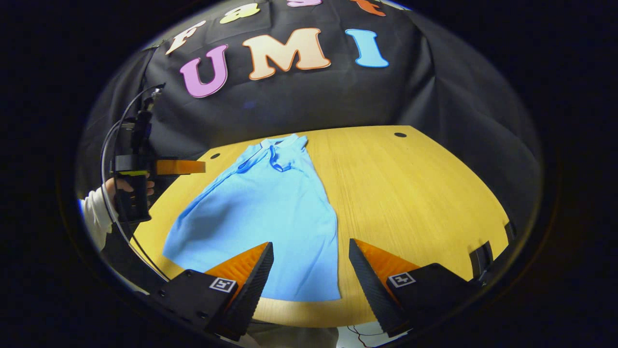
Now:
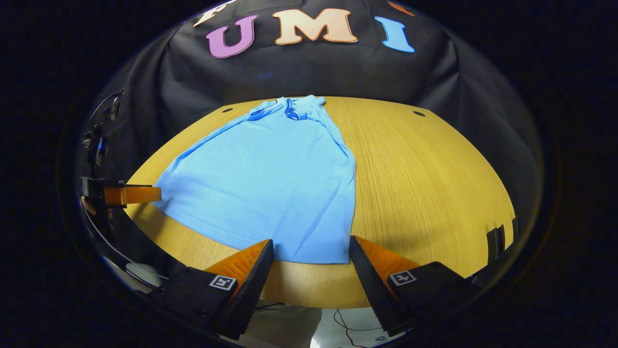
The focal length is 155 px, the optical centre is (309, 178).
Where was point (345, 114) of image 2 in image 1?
[327, 155]
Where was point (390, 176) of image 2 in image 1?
[370, 227]
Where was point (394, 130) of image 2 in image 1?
[375, 168]
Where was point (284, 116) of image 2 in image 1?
[269, 167]
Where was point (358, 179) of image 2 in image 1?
[340, 236]
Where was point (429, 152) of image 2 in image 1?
[410, 187]
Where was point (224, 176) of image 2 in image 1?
[226, 238]
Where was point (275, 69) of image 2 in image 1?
[254, 109]
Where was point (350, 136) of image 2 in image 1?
[332, 185]
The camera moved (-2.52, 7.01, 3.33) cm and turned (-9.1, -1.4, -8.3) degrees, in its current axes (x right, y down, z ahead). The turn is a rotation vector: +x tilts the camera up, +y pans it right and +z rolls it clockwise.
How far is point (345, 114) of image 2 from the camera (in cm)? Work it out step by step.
Same point in image 1: (327, 155)
Lens distortion: too large to triangulate
Depth by eye ≈ 40.4 cm
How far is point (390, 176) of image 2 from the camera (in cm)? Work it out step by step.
Same point in image 1: (370, 227)
Lens distortion: too large to triangulate
Depth by eye ≈ 20.0 cm
